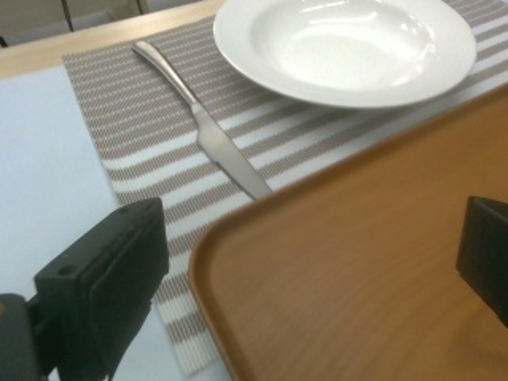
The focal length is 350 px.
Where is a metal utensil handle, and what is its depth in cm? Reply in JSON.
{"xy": [144, 48], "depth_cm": 30.7}
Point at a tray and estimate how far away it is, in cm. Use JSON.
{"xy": [338, 302], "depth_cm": 17.5}
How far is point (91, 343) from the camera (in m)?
0.062
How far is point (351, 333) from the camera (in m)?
0.166
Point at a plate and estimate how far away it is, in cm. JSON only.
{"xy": [347, 53], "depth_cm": 30.8}
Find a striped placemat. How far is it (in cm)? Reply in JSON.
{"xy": [293, 136], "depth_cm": 25.1}
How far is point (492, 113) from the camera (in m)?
0.264
